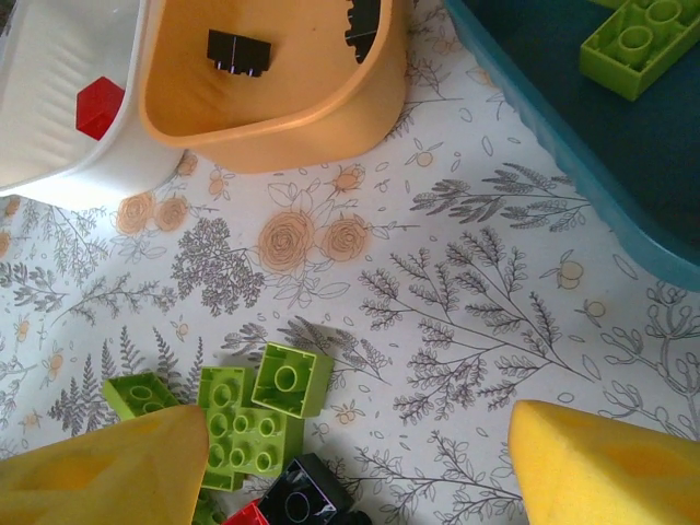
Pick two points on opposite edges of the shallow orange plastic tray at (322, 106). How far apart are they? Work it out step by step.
Physical size ≈ 16.0 cm
Edges: (143, 86), (405, 86)
Size in the image = 405 − 143 = 262 px
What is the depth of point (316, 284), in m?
0.251
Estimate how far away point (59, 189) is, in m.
0.299
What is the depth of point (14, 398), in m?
0.330
